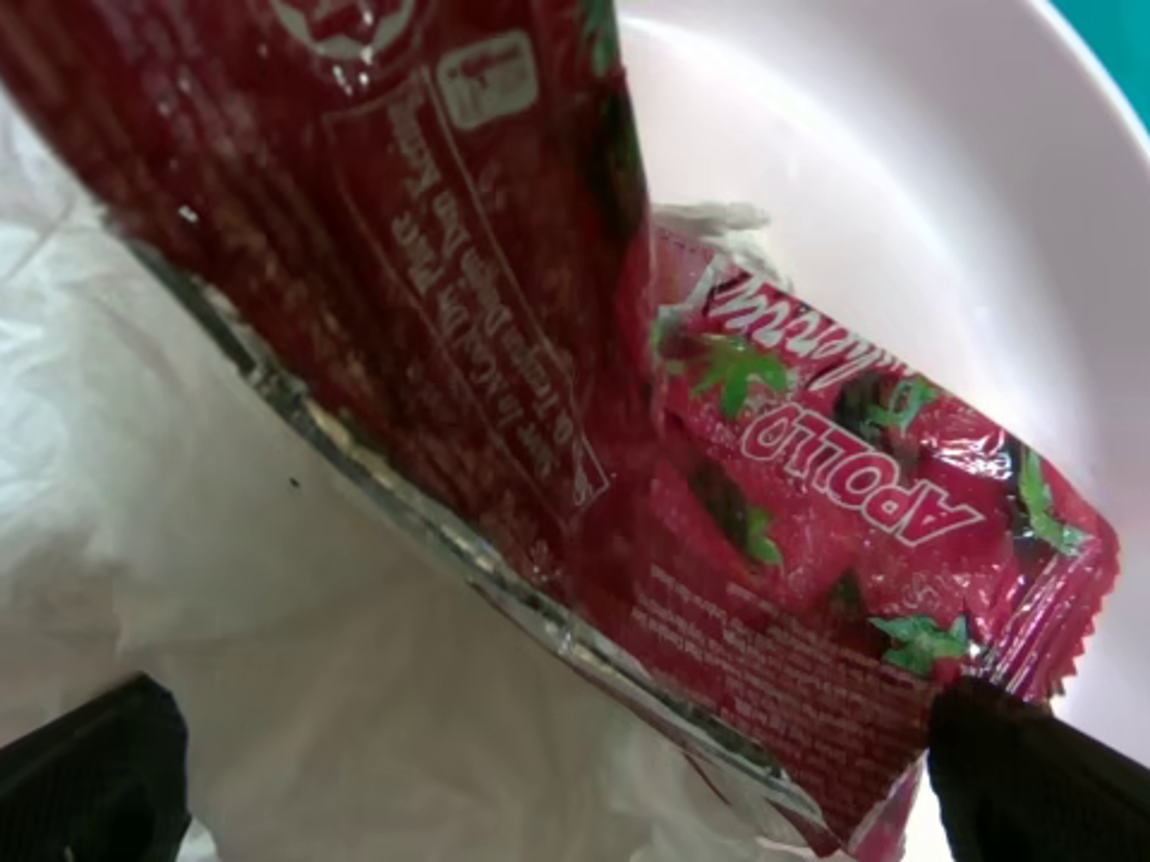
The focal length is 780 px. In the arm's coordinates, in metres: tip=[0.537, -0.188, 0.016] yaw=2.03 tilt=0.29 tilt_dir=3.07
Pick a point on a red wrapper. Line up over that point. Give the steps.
Red wrapper: at (782, 542)
Spot straight below the gripper: (555, 667)
Error right in the picture ~ 0.023 m
Error up in the picture ~ 0.023 m
Picture right, in the arm's axes = (cos(yaw), sin(yaw)) = (cos(2.03), sin(2.03)) = (-0.443, 0.896)
Picture up, in the arm's axes = (-sin(yaw), cos(yaw)) = (-0.896, -0.443)
Move = error right * picture right + error up * picture up = 0.023 * (-0.443, 0.896) + 0.023 * (-0.896, -0.443) = (-0.031, 0.010) m
New position = tip + move = (0.537, -0.188) + (-0.031, 0.010) = (0.506, -0.178) m
Length of the move = sqrt((-0.031)**2 + 0.010**2) = 0.033 m
Lined up before the move (within 0.02 m)? 0.033 >= 0.02, so no
